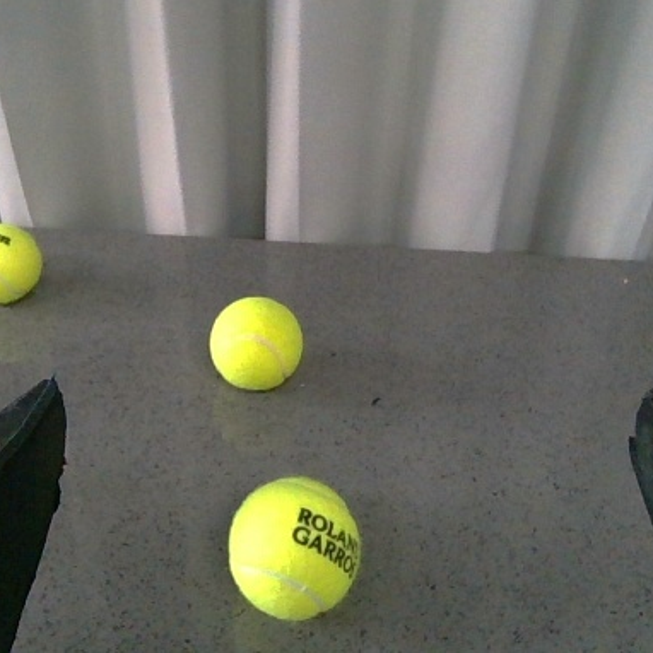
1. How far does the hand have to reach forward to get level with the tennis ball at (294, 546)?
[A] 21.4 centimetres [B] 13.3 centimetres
B
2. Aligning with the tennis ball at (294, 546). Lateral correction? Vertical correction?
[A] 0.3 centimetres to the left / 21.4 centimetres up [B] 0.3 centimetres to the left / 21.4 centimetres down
B
